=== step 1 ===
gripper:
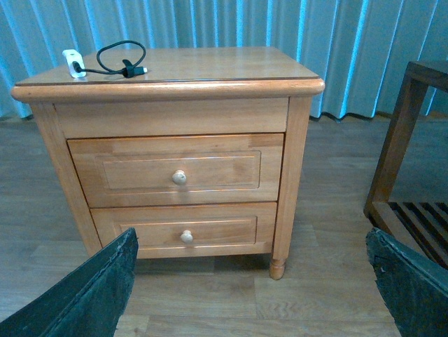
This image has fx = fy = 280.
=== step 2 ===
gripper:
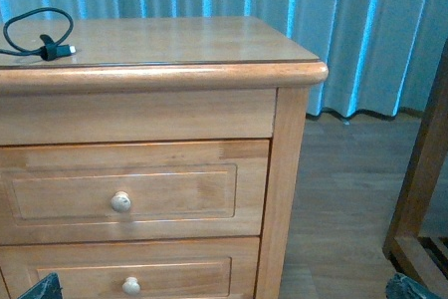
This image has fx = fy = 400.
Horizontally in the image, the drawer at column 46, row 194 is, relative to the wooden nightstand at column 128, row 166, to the left.
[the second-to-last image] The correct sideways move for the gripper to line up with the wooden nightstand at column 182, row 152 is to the left.
